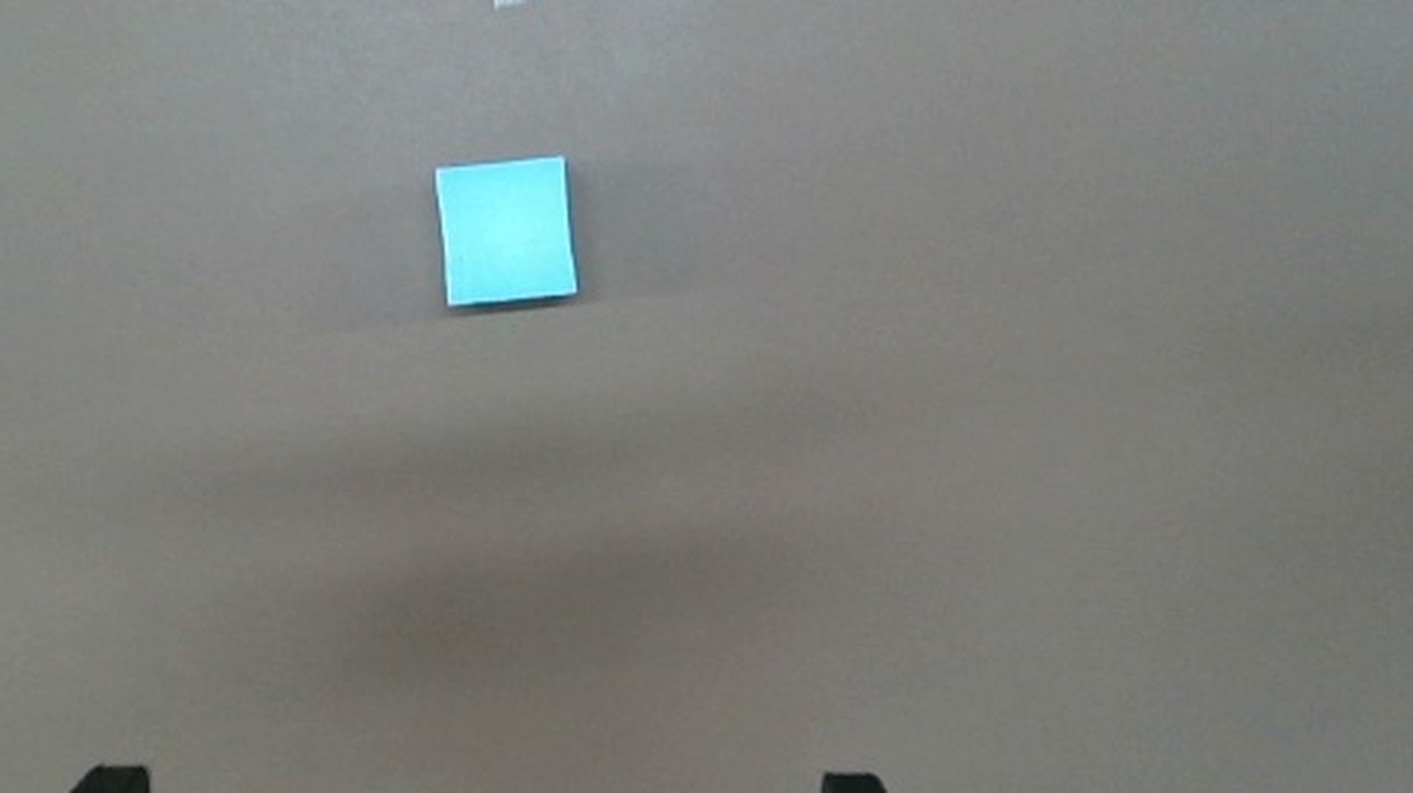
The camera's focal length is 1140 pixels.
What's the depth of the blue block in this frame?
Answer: 21.6 inches
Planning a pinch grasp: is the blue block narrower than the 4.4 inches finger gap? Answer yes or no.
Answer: yes
